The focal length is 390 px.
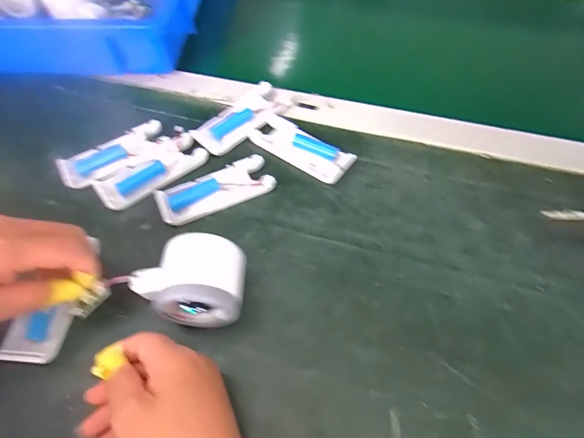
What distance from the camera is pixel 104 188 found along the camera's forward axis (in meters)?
0.375

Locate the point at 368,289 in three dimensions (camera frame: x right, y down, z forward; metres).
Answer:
(0.063, 0.058, 0.321)

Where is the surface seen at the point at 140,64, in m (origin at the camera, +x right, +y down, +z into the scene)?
(-0.176, -0.179, 0.453)

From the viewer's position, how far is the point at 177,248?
0.297 m

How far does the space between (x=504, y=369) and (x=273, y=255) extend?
19.5 cm

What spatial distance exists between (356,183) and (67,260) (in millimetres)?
254

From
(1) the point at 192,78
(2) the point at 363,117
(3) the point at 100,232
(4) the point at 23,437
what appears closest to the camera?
(4) the point at 23,437

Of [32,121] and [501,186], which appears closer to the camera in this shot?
[501,186]

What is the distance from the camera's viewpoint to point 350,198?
37.1 cm

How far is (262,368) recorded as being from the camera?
29.0 cm

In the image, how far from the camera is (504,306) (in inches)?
12.09

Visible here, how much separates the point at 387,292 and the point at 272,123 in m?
0.217

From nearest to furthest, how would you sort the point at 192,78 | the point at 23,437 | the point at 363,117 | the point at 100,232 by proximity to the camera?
the point at 23,437 < the point at 100,232 < the point at 363,117 < the point at 192,78

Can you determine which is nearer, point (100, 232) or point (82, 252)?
point (82, 252)

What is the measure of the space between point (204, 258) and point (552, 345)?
10.58 inches

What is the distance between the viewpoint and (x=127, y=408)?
21.7 centimetres

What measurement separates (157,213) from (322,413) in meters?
0.223

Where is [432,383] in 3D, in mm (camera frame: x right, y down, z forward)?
(101, 118, 281)

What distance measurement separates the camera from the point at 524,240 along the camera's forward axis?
1.113 feet

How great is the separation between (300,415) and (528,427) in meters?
0.154

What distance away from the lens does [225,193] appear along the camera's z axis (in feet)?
1.227

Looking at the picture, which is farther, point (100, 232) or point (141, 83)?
point (141, 83)

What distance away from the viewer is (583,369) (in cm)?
28.0
